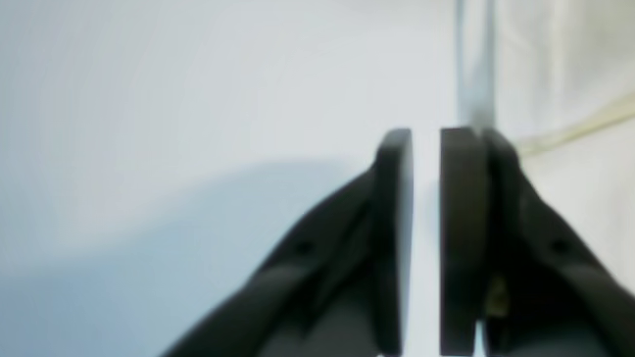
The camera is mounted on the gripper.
Could you check which is nearer to the camera, pixel x=222, y=218 or pixel x=629, y=280? pixel x=629, y=280
In this picture, how far from the camera is the worktop @ x=48, y=83 in inches? Number only. 7.1
camera to pixel x=102, y=33 distance pls
I need it in inches. Number only. 6.7
Give me the range from the camera to pixel x=23, y=231. I need it in inches. Number only. 7.6
How far does the camera sit from pixel x=133, y=159 in inches? Number only. 7.0
Camera distance of pixel x=198, y=262 in inches? Number only. 7.1
is pixel x=255, y=78 further away than 13 inches from cam
Answer yes or no. No
Kindly provide the distance between the worktop @ x=48, y=83 and pixel x=222, y=218. I need it in inches. Number only. 2.5
